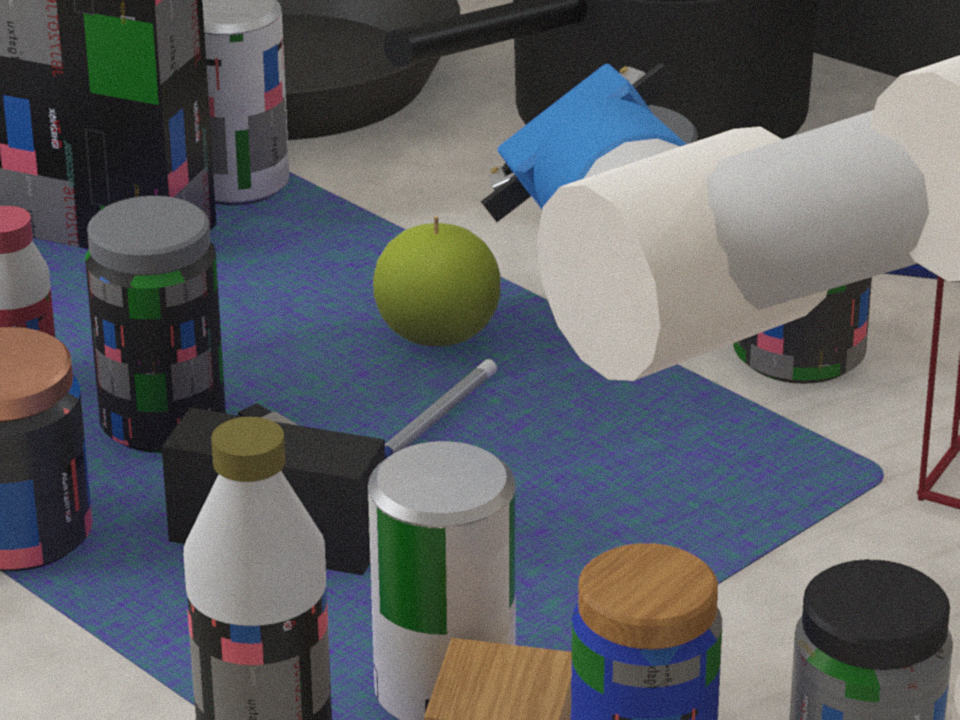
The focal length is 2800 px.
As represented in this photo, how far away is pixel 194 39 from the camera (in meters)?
1.64

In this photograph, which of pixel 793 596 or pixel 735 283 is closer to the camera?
pixel 735 283

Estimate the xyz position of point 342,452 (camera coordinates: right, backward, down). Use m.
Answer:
(-0.068, -1.388, 0.046)

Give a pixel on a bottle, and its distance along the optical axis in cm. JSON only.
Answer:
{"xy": [256, 587], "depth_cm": 116.7}

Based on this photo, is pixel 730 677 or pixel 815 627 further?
pixel 730 677

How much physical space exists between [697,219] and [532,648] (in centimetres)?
20.7

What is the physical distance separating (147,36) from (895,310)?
45.8 cm

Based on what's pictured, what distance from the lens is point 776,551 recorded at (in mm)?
1416

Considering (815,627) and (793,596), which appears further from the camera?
(793,596)

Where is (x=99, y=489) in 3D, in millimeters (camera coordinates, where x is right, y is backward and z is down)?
(-199, -1466, 68)

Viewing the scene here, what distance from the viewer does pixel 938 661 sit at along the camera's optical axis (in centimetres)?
112.5

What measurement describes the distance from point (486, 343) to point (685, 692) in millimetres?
480

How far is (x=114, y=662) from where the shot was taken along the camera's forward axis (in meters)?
1.34

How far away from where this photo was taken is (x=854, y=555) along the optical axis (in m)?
1.41

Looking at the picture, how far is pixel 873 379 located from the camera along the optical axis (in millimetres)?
1557

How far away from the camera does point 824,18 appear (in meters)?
1.91

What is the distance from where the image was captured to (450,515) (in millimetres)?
1229

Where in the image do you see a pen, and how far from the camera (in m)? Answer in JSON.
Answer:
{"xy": [440, 408], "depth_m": 1.517}

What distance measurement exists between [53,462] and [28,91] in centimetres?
34.6
